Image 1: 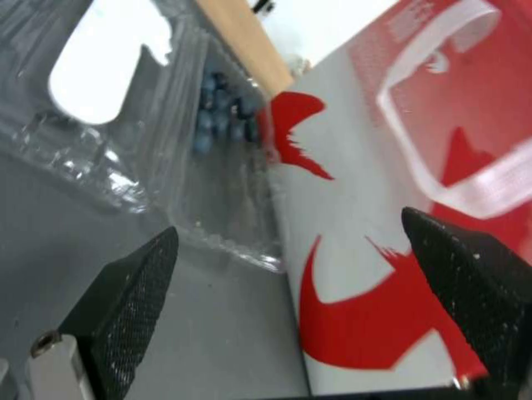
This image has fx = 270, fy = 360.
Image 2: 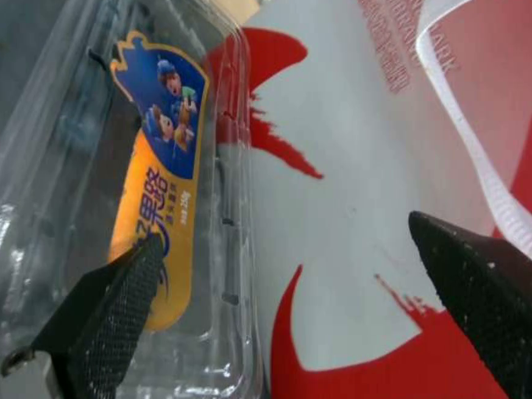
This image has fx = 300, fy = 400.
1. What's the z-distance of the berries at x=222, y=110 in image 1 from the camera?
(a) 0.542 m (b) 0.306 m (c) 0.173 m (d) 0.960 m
(b) 0.306 m
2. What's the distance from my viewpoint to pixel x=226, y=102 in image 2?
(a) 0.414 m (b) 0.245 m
(b) 0.245 m
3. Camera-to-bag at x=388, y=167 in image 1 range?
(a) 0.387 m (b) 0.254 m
(b) 0.254 m
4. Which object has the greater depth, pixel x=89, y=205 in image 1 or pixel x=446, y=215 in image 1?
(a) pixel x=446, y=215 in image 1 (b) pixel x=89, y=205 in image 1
(a) pixel x=446, y=215 in image 1
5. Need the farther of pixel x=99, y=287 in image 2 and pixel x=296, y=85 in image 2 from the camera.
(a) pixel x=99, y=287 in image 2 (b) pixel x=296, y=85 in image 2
(b) pixel x=296, y=85 in image 2
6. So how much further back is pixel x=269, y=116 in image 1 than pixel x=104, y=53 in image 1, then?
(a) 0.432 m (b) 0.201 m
(b) 0.201 m
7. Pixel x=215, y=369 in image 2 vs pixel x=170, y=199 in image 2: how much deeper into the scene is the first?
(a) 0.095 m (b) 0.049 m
(b) 0.049 m
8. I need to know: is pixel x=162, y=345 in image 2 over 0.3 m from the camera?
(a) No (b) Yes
(a) No
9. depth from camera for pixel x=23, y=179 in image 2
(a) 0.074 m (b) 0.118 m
(b) 0.118 m
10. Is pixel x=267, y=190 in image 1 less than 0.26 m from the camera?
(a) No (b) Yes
(a) No
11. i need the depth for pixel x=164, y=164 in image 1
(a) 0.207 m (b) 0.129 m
(a) 0.207 m
